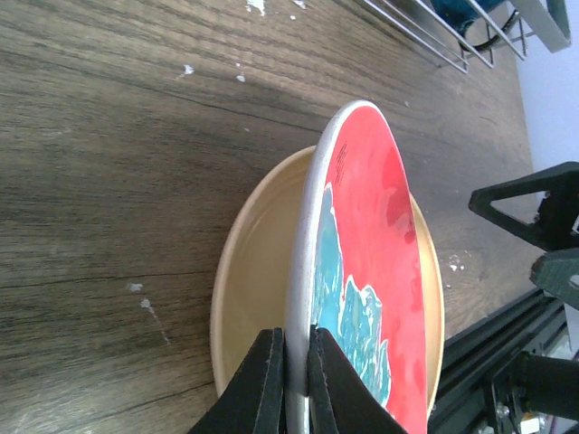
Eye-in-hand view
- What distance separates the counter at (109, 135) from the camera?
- About 15.0 centimetres.
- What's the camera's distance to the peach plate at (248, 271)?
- Depth: 17.9 centimetres.
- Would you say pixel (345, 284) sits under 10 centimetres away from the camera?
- no
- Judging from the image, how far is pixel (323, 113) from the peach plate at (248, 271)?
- About 13.0 centimetres apart.
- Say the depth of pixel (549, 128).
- I'd say 65.3 centimetres.
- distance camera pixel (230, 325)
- Depth: 16.4 centimetres.
